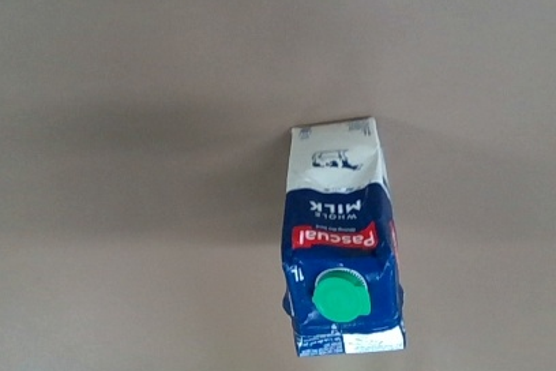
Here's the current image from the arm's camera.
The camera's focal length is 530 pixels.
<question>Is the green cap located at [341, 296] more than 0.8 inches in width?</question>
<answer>Yes.</answer>
